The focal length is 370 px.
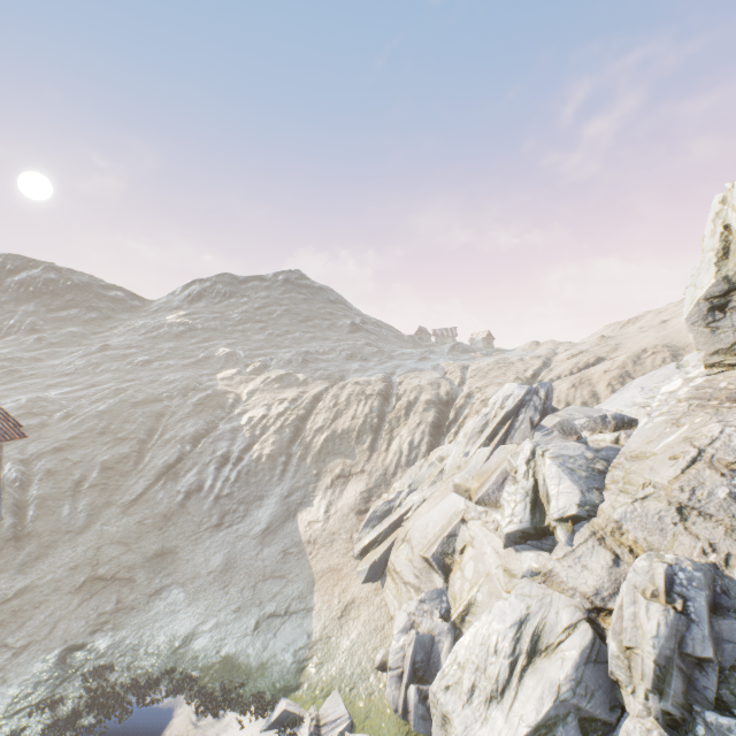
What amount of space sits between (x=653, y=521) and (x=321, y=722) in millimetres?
14925

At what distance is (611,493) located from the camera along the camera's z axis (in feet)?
49.3

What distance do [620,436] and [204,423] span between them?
41.0 metres

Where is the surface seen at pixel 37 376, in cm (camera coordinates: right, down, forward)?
(-5245, 137, 5838)

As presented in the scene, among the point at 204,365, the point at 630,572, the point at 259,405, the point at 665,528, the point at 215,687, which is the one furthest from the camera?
the point at 204,365

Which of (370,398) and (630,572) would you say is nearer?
(630,572)

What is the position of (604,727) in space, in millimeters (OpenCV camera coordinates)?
(6668, 10139, 10383)

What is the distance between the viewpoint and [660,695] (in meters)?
9.55

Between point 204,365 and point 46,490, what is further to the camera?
point 204,365

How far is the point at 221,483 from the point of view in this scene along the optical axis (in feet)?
111

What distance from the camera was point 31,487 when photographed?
32.2 meters

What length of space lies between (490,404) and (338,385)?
2654cm

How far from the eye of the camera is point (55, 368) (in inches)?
2458

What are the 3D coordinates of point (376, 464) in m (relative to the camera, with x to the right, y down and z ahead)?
(0.81, 8.97, 34.38)

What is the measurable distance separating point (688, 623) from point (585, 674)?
3328 millimetres

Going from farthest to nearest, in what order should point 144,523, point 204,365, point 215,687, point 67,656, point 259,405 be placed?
point 204,365
point 259,405
point 144,523
point 67,656
point 215,687

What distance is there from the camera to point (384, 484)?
104 feet

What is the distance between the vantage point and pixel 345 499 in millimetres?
30781

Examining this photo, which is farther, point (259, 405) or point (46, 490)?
point (259, 405)

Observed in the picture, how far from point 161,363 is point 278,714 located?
61.2 meters

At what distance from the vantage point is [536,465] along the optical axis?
18.2 metres

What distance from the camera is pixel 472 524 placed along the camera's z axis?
1980 centimetres

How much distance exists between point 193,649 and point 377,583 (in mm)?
10400
